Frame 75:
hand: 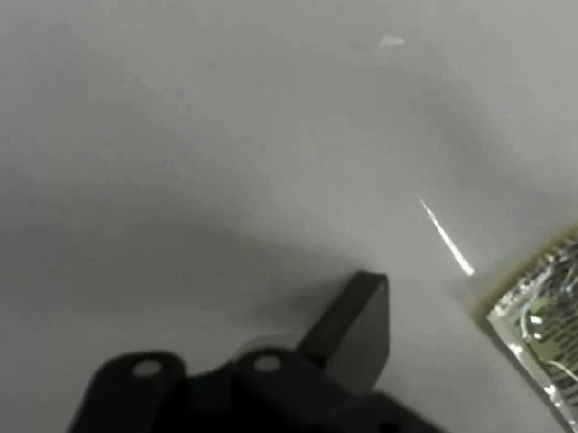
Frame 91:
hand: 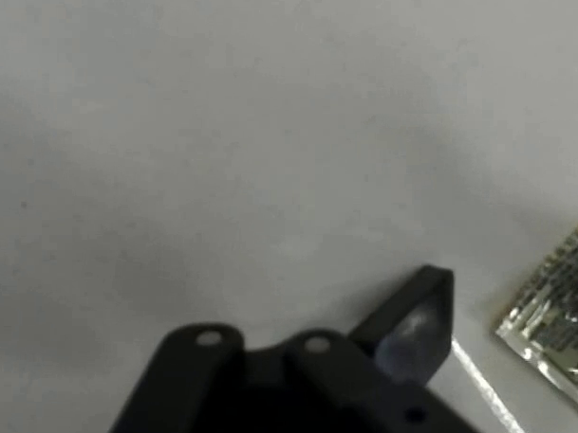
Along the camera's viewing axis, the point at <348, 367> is 11.6 centimetres out.
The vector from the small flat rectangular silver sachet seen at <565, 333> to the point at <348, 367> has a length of 7.7 centimetres.
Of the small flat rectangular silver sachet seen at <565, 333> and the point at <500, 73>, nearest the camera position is the point at <500, 73>.
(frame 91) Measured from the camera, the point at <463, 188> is 14.7 centimetres away.
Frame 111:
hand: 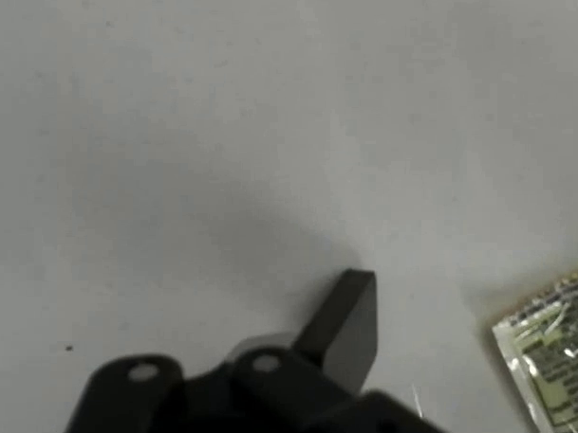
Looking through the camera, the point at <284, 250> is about 15.5 centimetres away.
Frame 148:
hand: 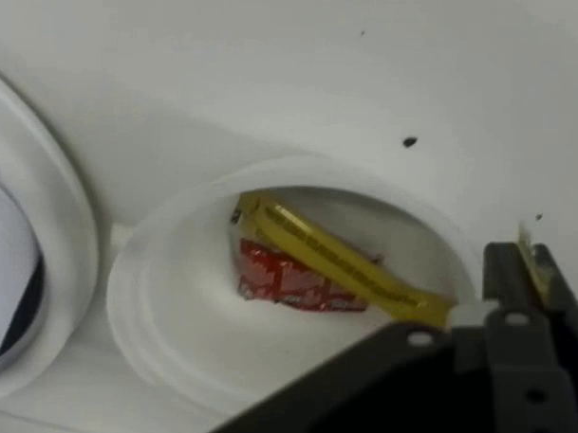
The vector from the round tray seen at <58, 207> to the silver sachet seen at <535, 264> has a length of 20.6 centimetres.
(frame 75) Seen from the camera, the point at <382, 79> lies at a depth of 13.3 centimetres.
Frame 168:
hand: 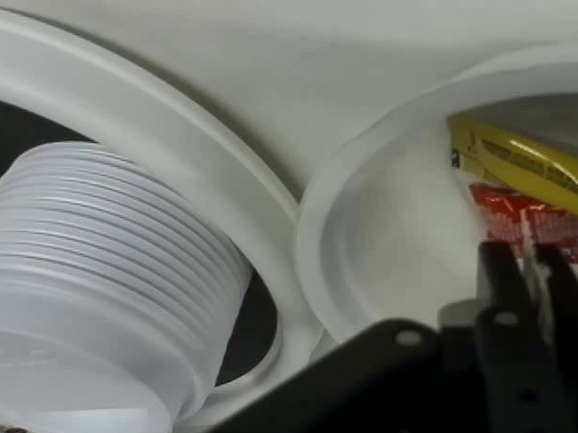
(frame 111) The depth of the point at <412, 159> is 14.8 centimetres.
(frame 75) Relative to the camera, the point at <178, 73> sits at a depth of 12.8 centimetres.
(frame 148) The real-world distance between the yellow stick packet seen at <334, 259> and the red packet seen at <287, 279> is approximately 3.5 centimetres.
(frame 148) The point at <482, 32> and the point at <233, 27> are 9.6 centimetres apart.
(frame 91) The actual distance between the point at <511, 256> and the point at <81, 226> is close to 9.1 centimetres.
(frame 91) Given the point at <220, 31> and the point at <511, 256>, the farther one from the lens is the point at <511, 256>.
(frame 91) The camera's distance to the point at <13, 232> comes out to 13.5 centimetres.
